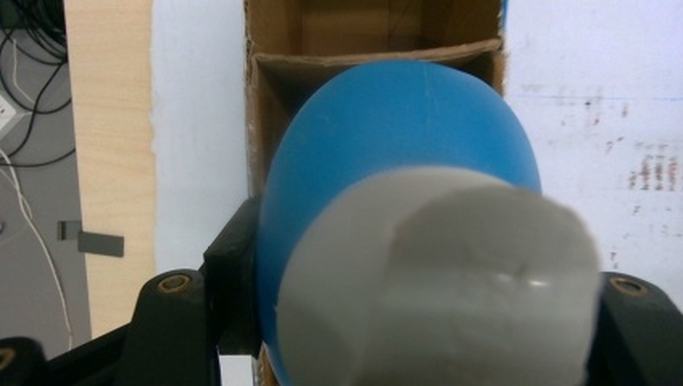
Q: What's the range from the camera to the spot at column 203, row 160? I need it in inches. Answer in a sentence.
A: Along the camera's viewing axis, the spot at column 203, row 160 is 12 inches out.
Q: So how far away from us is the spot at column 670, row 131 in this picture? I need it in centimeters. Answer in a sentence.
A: The spot at column 670, row 131 has a depth from the camera of 29 centimeters.
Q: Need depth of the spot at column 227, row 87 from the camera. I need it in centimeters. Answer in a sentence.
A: From where the picture was taken, the spot at column 227, row 87 is about 30 centimeters away.
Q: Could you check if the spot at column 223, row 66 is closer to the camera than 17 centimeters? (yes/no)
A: No.
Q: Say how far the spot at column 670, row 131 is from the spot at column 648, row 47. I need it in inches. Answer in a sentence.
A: The vector from the spot at column 670, row 131 to the spot at column 648, row 47 has a length of 3 inches.
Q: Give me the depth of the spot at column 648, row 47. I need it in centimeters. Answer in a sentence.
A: From the lens, the spot at column 648, row 47 is about 28 centimeters away.
